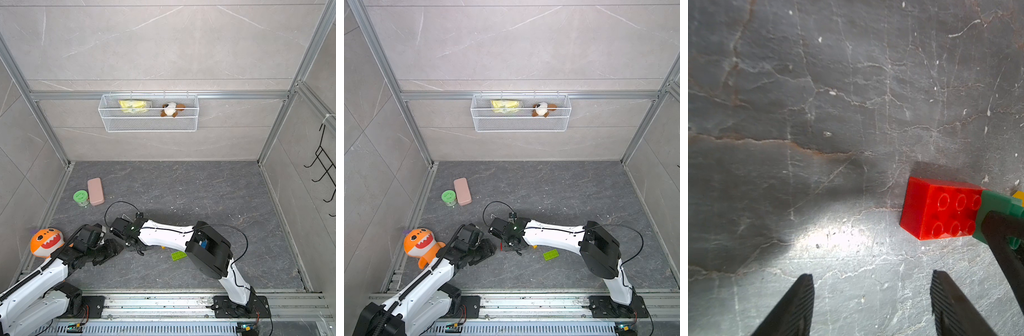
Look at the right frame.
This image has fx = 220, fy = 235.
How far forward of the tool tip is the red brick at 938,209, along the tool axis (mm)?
46 millimetres
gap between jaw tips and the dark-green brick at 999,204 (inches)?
3.8 inches
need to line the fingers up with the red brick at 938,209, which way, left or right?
Right
